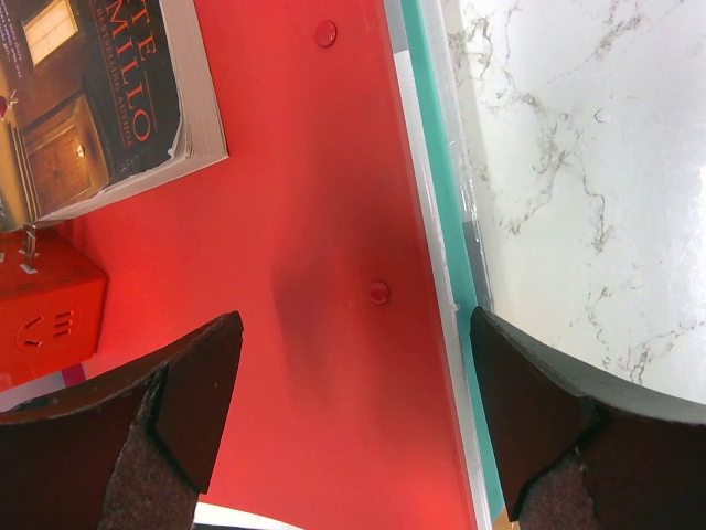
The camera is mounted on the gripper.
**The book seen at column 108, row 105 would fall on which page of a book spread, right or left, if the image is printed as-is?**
left

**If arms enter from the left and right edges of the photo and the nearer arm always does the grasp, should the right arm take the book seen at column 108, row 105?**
no

